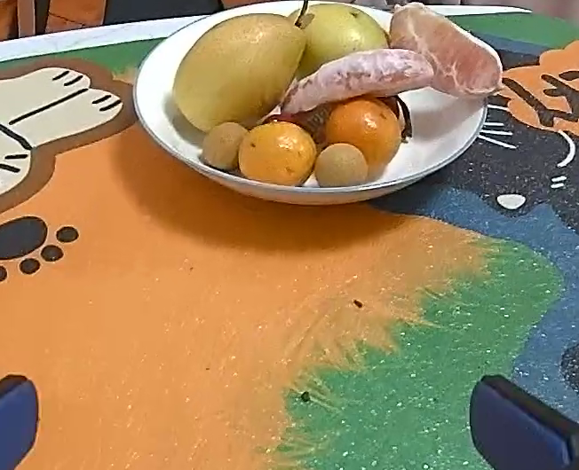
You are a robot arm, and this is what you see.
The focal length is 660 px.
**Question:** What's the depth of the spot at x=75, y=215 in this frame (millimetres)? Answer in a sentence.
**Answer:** It's about 357 mm away.

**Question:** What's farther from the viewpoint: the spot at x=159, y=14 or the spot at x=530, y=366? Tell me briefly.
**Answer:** The spot at x=159, y=14.

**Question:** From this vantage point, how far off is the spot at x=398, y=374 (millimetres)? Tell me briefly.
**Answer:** About 289 mm.

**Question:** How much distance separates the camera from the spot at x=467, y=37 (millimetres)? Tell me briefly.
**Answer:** Depth: 359 mm.

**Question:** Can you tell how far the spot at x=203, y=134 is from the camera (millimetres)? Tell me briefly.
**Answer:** About 387 mm.

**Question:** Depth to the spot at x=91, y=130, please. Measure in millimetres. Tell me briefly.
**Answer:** Roughly 413 mm.

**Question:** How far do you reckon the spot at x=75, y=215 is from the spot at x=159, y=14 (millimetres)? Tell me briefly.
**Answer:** About 405 mm, straight-line.

